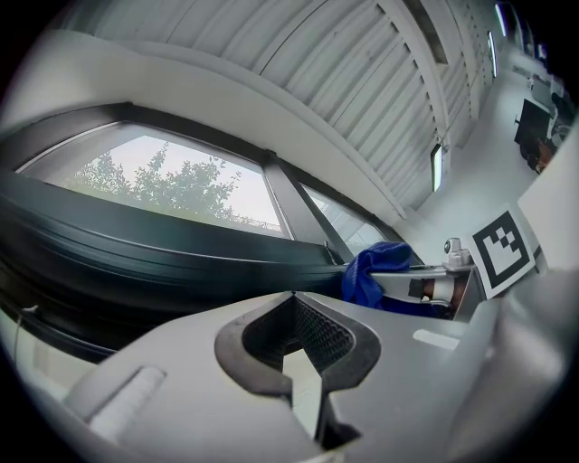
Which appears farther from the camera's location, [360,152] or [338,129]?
[360,152]

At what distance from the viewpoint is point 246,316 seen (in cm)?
6.6

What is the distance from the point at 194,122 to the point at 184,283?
0.891 metres

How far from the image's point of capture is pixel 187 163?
0.520m

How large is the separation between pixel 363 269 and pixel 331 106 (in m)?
1.313

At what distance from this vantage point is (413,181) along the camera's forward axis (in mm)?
1851

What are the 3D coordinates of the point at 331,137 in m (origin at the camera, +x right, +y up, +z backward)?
(0.314, 0.720, -0.931)

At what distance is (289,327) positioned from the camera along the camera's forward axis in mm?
92

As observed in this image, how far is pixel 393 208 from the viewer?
185.5cm

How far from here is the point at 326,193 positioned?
1.134m

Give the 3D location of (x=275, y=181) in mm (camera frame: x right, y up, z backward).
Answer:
(-69, 205, -569)

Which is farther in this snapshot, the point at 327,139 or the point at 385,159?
the point at 385,159

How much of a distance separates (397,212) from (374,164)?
3.723 feet

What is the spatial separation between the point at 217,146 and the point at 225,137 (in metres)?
0.074

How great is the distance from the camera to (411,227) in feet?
6.727

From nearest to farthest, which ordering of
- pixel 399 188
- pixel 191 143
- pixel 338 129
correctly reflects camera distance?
pixel 191 143 → pixel 338 129 → pixel 399 188

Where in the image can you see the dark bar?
(137, 254)

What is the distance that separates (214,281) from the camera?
0.111m
